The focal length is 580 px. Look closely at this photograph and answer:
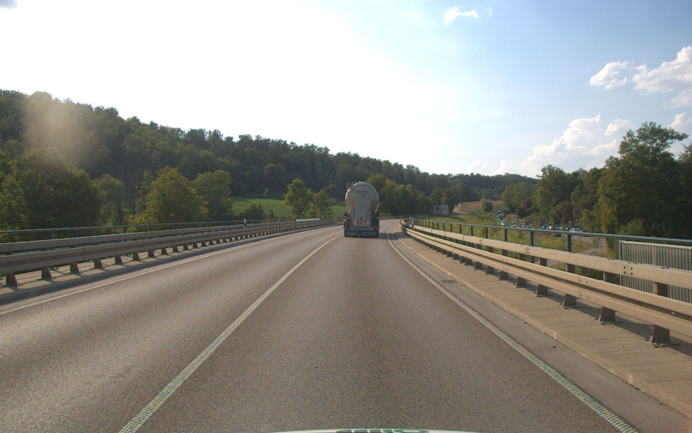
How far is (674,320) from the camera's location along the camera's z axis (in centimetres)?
643

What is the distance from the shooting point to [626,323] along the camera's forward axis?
22.7 feet

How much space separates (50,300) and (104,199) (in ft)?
151

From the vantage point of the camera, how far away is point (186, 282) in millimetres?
11666

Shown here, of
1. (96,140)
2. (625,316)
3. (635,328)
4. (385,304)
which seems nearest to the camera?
(635,328)

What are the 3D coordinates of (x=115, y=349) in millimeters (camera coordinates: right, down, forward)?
(-2448, 1347, 6030)

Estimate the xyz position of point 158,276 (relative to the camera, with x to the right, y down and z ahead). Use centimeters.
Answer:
(-418, 132, 1258)

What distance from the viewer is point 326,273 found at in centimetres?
1367

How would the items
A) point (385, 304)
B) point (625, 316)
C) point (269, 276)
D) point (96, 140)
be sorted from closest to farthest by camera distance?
point (625, 316), point (385, 304), point (269, 276), point (96, 140)

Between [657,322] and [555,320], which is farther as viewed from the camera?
[555,320]

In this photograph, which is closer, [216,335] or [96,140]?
[216,335]

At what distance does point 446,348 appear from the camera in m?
6.25

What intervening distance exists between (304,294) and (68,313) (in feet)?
12.3

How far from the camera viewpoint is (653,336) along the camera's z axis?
6200 mm

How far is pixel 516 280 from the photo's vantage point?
11.3m

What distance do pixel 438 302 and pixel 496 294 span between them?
146cm

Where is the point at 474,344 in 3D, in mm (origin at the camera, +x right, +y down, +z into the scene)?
(1361, 1390, 6451)

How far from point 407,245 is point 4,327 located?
1984 centimetres

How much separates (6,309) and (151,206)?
63437 mm

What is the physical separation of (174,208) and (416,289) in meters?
68.9

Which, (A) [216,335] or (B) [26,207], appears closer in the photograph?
(A) [216,335]

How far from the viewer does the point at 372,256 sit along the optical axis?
751 inches

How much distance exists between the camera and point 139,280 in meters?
12.0
